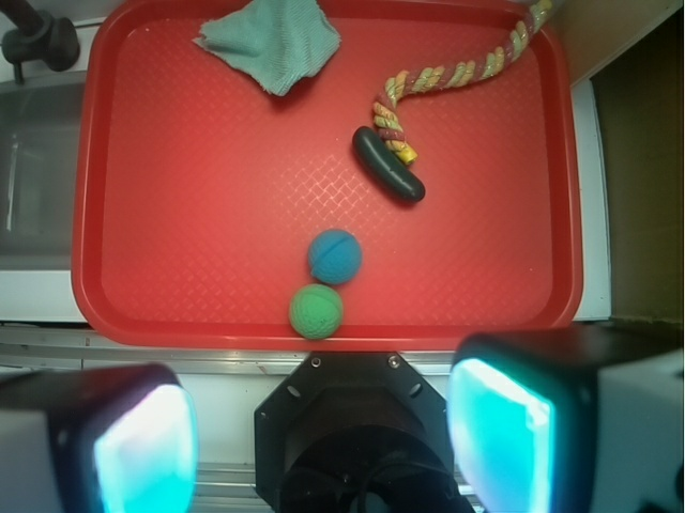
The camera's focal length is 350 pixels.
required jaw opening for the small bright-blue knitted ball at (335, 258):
39 mm
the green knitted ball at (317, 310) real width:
38 mm
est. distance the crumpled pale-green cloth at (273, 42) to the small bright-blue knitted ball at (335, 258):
182 mm
